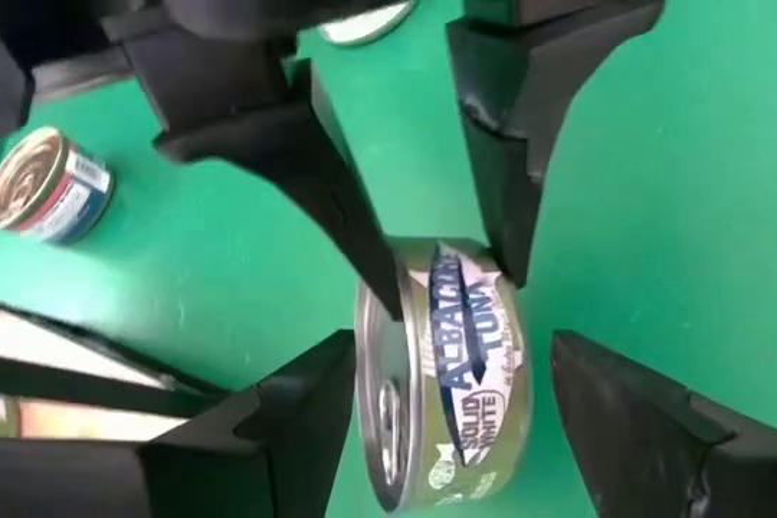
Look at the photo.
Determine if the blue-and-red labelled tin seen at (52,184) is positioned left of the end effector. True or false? true
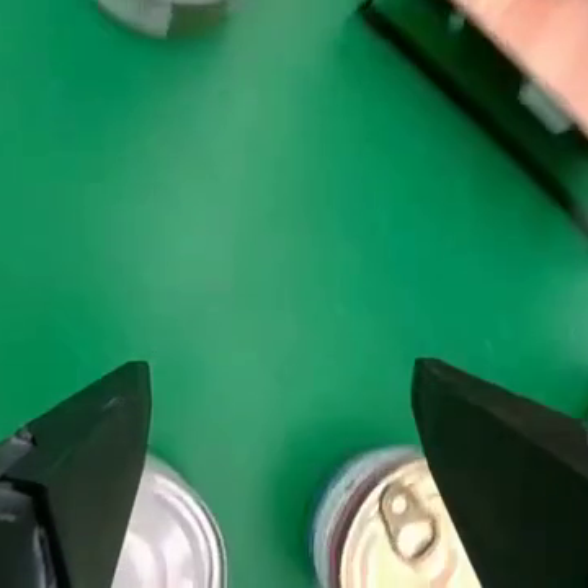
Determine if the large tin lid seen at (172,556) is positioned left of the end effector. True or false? true
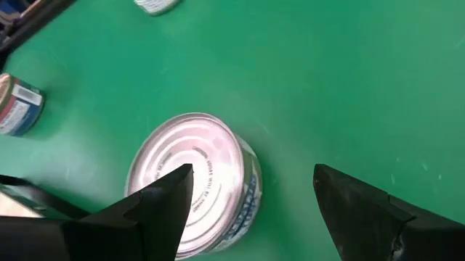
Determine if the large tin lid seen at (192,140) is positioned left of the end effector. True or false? true
